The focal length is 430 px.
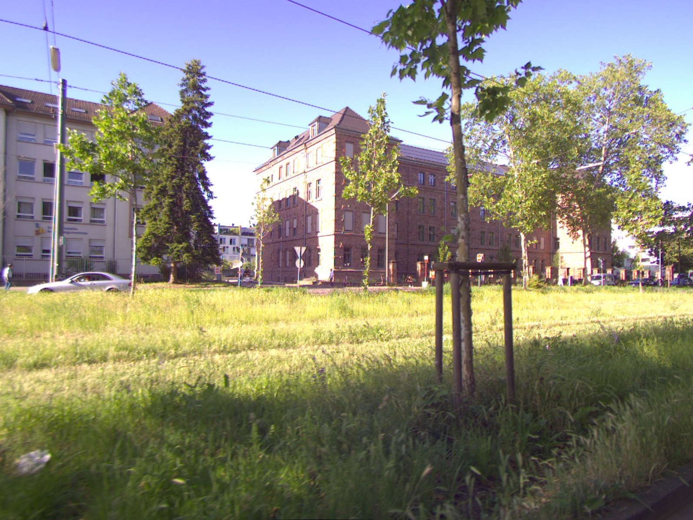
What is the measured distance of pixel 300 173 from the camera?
170ft

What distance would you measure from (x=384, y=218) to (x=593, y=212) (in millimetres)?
20488

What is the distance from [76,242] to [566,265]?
72.0m

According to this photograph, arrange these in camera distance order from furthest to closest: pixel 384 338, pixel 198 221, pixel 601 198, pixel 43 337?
pixel 601 198 → pixel 198 221 → pixel 384 338 → pixel 43 337

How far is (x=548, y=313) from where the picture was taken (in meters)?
12.8

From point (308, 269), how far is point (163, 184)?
21.2 m

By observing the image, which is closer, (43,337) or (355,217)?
(43,337)

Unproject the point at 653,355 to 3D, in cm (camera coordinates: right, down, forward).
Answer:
(457, 138, 663)

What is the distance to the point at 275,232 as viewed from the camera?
5803cm

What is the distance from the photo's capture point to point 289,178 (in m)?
54.4

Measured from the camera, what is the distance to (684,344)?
772 centimetres

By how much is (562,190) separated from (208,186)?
3825 cm

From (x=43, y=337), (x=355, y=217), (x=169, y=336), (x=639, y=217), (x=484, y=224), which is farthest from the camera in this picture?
(x=484, y=224)

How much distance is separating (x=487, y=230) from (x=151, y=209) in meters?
51.8

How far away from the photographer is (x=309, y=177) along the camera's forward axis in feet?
166

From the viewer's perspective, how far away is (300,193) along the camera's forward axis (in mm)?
51954

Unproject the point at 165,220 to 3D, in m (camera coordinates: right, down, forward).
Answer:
(-13.56, -2.82, 31.22)

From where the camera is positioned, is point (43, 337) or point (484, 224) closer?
point (43, 337)

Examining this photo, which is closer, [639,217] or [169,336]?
[169,336]

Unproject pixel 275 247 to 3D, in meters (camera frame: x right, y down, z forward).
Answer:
(-9.82, -1.60, 57.96)

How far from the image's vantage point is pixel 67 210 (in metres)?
42.0

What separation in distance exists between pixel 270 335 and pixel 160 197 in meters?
29.3

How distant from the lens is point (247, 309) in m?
11.5
